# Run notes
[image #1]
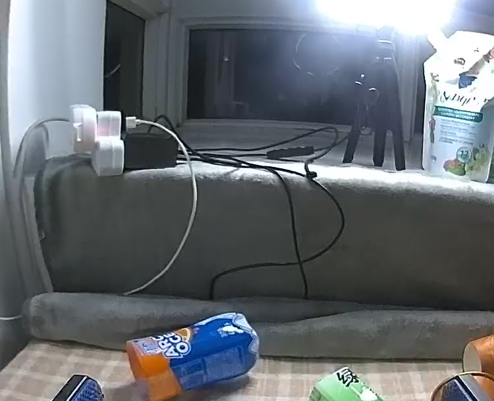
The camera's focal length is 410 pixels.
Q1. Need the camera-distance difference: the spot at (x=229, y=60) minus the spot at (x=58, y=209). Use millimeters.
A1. 704

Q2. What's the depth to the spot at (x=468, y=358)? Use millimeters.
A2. 361

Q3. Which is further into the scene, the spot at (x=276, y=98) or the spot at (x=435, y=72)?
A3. spot at (x=276, y=98)

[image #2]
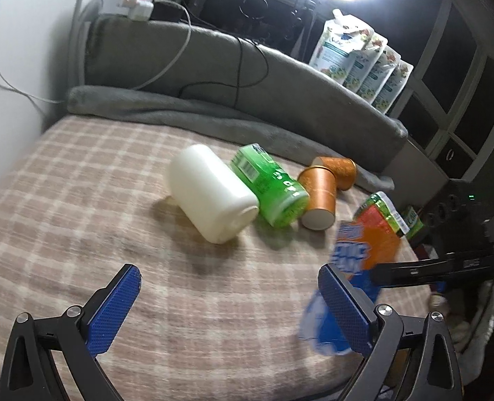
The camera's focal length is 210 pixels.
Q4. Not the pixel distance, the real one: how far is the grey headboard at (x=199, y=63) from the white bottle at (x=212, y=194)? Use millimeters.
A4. 282

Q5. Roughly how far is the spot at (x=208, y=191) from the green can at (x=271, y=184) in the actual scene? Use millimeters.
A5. 94

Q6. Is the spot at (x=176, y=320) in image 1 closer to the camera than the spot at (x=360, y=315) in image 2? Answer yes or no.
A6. No

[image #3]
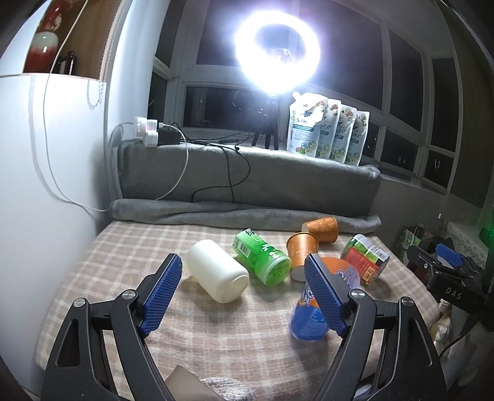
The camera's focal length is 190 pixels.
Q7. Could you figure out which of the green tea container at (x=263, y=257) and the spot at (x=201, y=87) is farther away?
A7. spot at (x=201, y=87)

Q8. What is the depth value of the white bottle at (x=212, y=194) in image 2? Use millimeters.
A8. 199

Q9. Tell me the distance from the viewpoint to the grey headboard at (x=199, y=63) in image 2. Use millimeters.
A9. 329

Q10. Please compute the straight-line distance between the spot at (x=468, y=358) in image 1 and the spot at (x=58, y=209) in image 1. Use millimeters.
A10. 503

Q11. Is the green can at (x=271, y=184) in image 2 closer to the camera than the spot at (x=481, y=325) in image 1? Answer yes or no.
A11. Yes

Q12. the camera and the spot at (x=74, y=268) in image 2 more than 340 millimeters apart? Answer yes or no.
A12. No

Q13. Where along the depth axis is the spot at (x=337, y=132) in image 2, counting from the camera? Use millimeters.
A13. 459

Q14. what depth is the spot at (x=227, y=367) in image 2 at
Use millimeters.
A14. 142

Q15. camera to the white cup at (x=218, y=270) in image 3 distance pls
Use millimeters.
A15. 261

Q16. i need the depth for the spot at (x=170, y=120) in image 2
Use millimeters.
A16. 355

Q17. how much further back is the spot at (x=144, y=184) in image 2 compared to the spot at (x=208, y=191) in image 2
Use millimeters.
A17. 49

